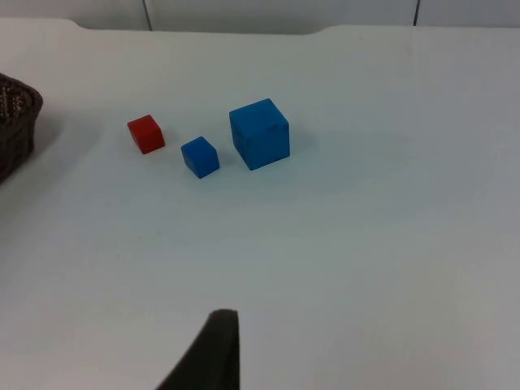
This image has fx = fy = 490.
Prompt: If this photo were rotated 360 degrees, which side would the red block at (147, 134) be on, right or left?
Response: Left

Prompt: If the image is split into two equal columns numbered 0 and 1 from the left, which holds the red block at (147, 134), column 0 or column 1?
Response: Column 0

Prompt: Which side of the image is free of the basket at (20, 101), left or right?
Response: Right

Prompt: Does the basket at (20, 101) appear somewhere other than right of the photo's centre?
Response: Yes

